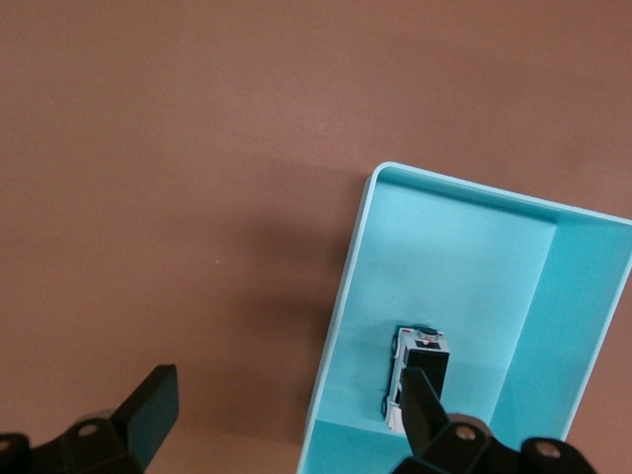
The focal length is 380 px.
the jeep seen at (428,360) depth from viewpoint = 39.2 cm
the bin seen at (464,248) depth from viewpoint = 42.4 cm
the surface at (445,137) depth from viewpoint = 40.6 cm
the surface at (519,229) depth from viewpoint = 42.1 cm
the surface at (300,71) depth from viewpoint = 39.3 cm
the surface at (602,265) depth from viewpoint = 34.8 cm
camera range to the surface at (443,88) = 39.7 cm
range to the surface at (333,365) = 44.6 cm
